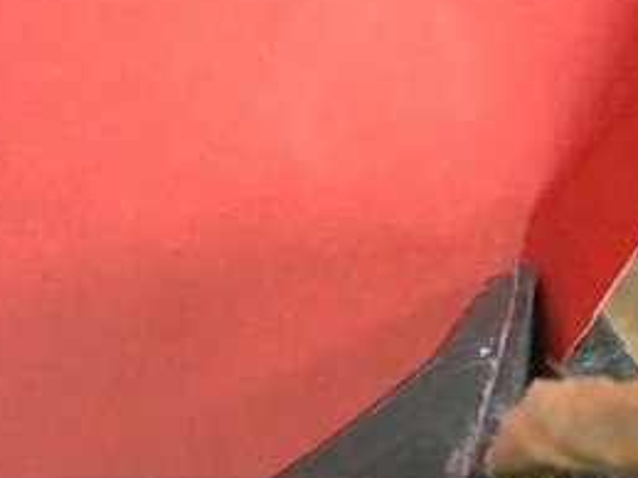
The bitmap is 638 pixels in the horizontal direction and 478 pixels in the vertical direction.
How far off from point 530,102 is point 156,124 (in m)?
0.070

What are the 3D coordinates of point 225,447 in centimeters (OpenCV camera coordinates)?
(-1.6, 3.8, 20.9)

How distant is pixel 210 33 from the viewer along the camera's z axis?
20.6cm

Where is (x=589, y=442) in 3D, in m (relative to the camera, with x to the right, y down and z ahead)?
(0.020, 0.015, 0.079)

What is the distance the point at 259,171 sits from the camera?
8.04 inches

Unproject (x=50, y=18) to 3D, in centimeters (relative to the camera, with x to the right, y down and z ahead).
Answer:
(-4.9, -4.2, 21.2)

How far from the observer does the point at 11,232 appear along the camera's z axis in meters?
0.216

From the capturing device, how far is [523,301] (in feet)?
0.434

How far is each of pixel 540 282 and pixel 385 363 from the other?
0.053m

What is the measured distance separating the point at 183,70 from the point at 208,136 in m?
0.013

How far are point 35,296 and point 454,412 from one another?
13.6cm

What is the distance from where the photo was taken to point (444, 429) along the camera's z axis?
0.301ft

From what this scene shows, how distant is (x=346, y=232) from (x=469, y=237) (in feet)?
0.077

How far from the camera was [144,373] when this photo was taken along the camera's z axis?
213mm

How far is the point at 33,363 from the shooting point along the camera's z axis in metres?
0.217

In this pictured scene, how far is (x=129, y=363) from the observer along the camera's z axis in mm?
213

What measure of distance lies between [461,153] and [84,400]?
8.5 centimetres

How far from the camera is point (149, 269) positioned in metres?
0.210
